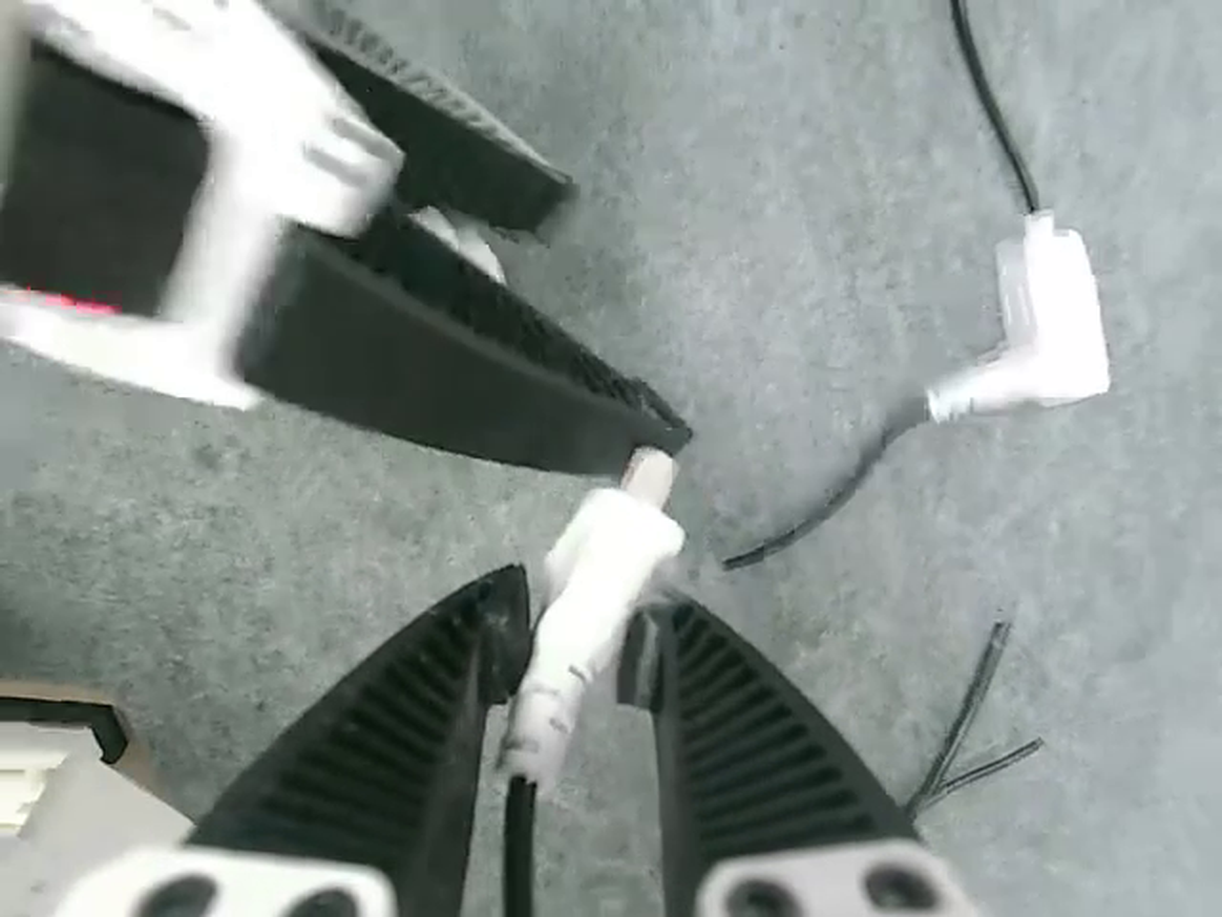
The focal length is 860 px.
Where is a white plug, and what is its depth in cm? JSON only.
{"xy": [1051, 362], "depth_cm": 28.7}
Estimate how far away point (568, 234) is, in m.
0.258
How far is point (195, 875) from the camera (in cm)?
6.9
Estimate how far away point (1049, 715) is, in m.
0.357
